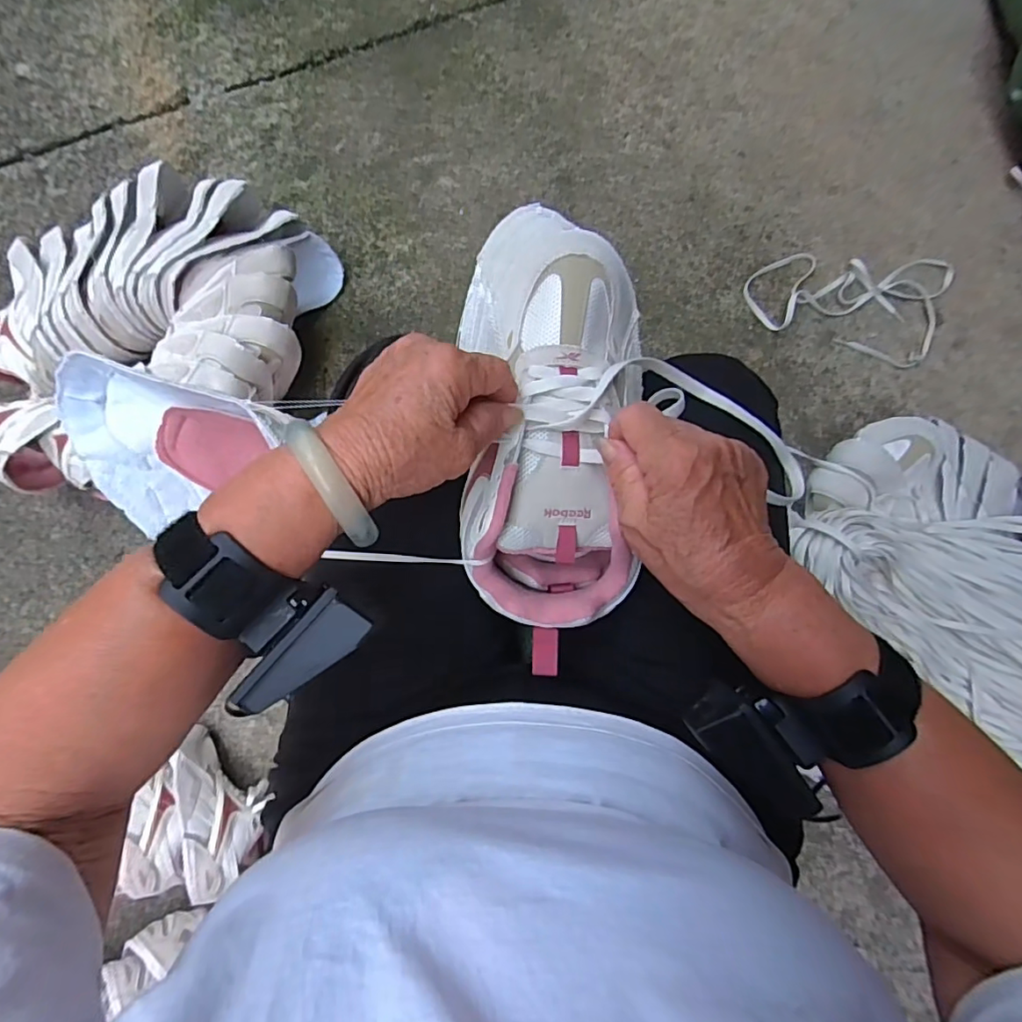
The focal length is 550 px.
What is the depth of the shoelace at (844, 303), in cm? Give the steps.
Edge pixels: (750, 275), (937, 329)
True size ≈ 28.2 cm
Size in the image = √((937 - 750)² + (329 - 275)²) = 195 px
Depth = focal length · true size / size in the image = 550 · 28.2 / 195 = 79.5 cm
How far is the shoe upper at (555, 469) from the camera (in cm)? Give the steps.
Edge pixels: (549, 210), (549, 677)
True size ≈ 29.5 cm
Size in the image = 677 - 210 = 467 px
Depth = focal length · true size / size in the image = 550 · 29.5 / 467 = 34.7 cm
